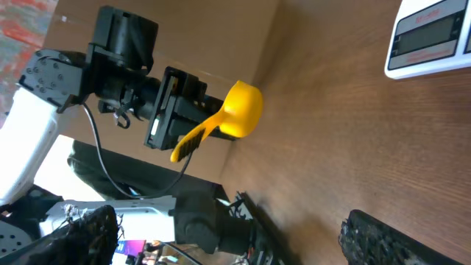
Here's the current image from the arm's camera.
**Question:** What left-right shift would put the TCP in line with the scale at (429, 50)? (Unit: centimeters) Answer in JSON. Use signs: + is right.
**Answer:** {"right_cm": 17.8}

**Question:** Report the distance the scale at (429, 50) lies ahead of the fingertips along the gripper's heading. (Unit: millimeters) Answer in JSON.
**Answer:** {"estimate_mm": 157}

